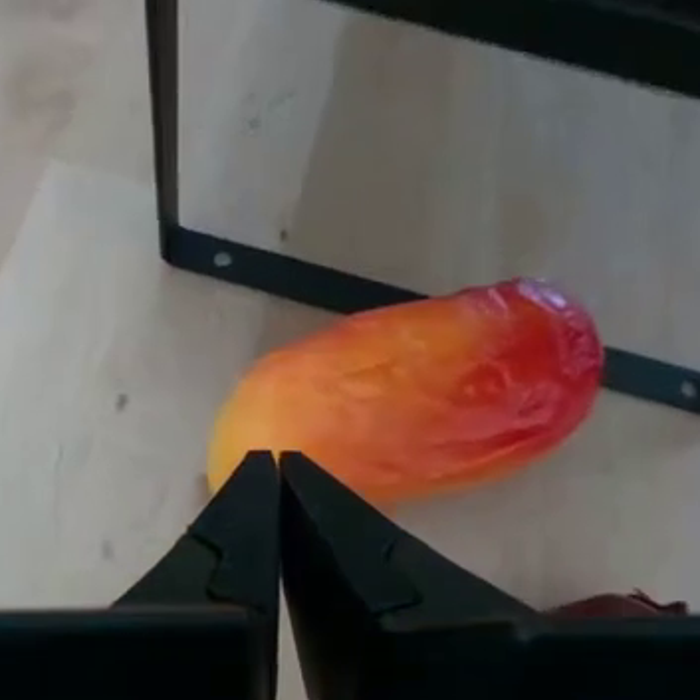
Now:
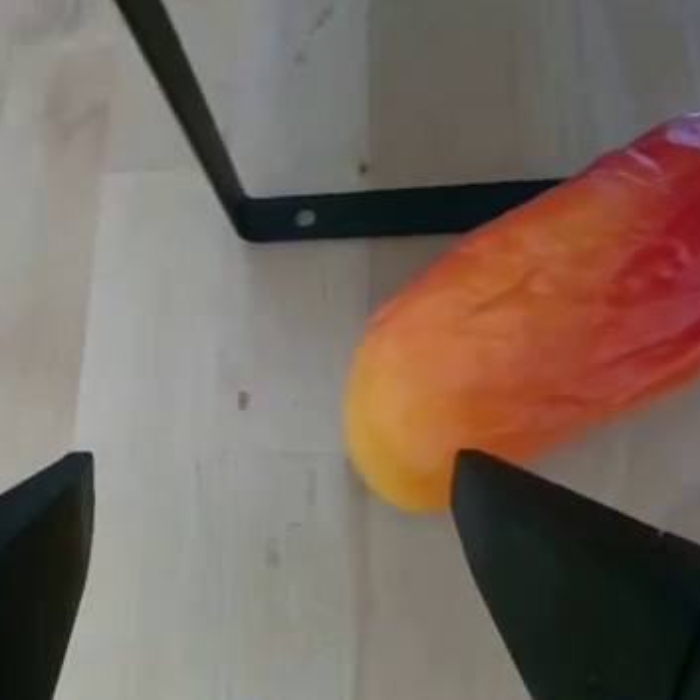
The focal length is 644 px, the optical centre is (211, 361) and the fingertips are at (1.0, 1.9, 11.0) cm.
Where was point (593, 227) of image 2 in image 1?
[451, 338]
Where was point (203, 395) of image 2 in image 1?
[84, 386]
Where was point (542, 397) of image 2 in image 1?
[376, 458]
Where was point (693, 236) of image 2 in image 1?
[517, 367]
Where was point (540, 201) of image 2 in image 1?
[415, 306]
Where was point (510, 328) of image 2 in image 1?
[369, 397]
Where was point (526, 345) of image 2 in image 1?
[376, 414]
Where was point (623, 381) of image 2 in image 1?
[437, 463]
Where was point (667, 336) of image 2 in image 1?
[477, 437]
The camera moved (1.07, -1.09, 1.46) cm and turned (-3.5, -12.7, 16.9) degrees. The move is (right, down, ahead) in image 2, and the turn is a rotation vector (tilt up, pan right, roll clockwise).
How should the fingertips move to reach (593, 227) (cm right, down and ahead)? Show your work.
Same point in image 1: (451, 338)
Lens distortion: small
Without the rotation = (451, 338) rotated by (3.5, 12.7, -16.9) degrees = (606, 194)
Parallax in y = 194 - 227 = -33 px
Pixels from centre = 194 - 361 = -167 px
Depth = (focal length * move down - pixels from centre * move ahead) / parallax = (644 * (-1.09) - (-167) * 1.46) / (-33) = (-701.96 - (-243.82)) / (-33) = -458.14 / (-33) = 13.9 cm
Right of the camera = (x - centre x) * depth / focal length = (593 - 211) * 13.9 / 644 = 8.2 cm
Down from the camera = (y - centre y) * depth / focal length = (227 - 361) * 13.9 / 644 = -2.9 cm
Offset = (right, down, depth) - fingertips = (8.2, -2.9, 13.9) - (1.0, 1.9, 11.0) = (7.2, -4.8, 2.9) cm
Between the fingers? no
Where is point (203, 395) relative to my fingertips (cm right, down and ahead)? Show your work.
Same point in image 1: (84, 386)
Lens distortion: small
Without the rotation = (84, 386) rotated by (3.5, 12.7, -16.9) degrees = (233, 361)
Parallax in y = 361 - 395 = -34 px
Pixels from centre = 361 - 361 = 0 px
Depth = (focal length * move down - pixels from centre * move ahead) / parallax = (644 * (-1.09) - 0 * 1.46) / (-34) = (-701.96 - 0) / (-34) = -701.96 / (-34) = 20.6 cm
Right of the camera = (x - centre x) * depth / focal length = (203 - 211) * 20.6 / 644 = -0.3 cm
Down from the camera = (y - centre y) * depth / focal length = (395 - 361) * 20.6 / 644 = 1.1 cm
Offset = (right, down, depth) - fingertips = (-0.3, 1.1, 20.6) - (1.0, 1.9, 11.0) = (-1.3, -0.8, 9.6) cm
Between the fingers? no
